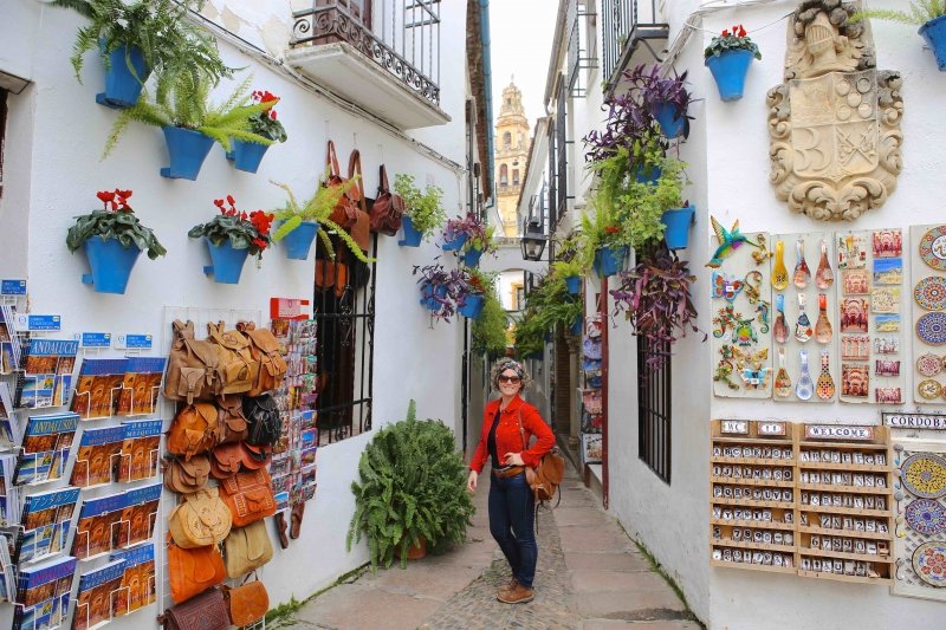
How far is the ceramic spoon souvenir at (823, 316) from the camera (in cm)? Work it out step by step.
Opposite edges: (823, 293), (823, 344)
True size: about 32.9 cm
Size in pixels = 344 - 293 = 51 px
Focal length: about 600 px
Distance = focal length * true size / size in pixels = 600 * 32.9 / 51 = 387.1 cm
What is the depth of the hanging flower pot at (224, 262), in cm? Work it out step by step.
Opposite edges: (227, 240), (227, 284)
True size: about 26.0 cm
Size in pixels = 284 - 240 = 44 px
Distance = focal length * true size / size in pixels = 600 * 26.0 / 44 = 354.5 cm
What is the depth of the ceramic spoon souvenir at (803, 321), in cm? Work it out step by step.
Opposite edges: (805, 294), (802, 342)
True size: about 32.1 cm
Size in pixels = sqrt((805 - 802)^2 + (342 - 294)^2) = 48 px
Distance = focal length * true size / size in pixels = 600 * 32.1 / 48 = 401.2 cm
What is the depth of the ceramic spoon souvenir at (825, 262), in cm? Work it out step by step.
Opposite edges: (824, 242), (824, 290)
True size: about 31.3 cm
Size in pixels = 290 - 242 = 48 px
Distance = focal length * true size / size in pixels = 600 * 31.3 / 48 = 391.2 cm
